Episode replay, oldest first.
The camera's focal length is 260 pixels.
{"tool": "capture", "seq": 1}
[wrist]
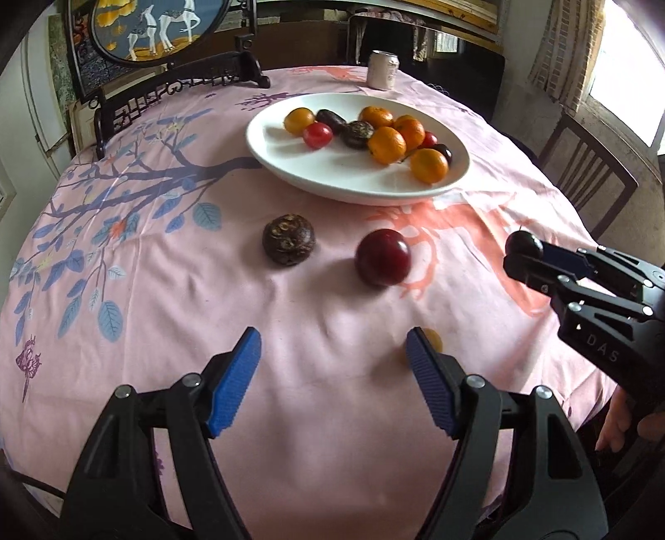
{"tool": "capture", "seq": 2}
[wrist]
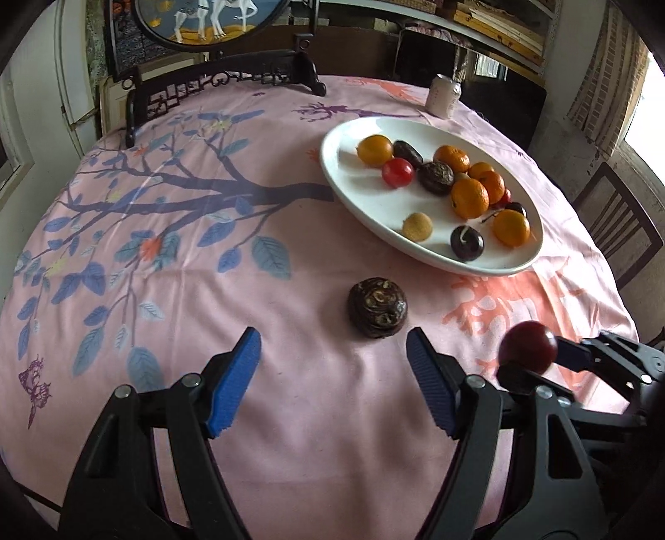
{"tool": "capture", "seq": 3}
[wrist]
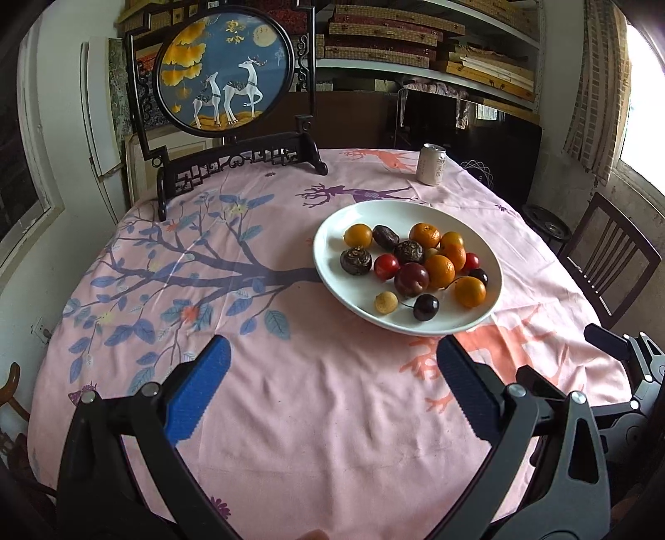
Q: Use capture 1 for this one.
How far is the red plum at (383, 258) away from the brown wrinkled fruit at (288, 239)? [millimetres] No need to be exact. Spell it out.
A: Sixty-five millimetres
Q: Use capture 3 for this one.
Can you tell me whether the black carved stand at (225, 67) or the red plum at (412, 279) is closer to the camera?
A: The red plum
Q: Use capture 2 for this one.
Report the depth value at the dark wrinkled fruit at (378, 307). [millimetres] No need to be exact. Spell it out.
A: One hundred fifty-two millimetres
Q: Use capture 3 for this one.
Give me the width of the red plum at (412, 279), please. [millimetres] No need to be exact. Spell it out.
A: Forty millimetres
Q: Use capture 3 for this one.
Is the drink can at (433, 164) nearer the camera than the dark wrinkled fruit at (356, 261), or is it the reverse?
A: The dark wrinkled fruit
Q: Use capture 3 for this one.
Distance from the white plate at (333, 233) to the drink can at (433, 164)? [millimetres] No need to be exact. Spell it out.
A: Three hundred twenty-eight millimetres
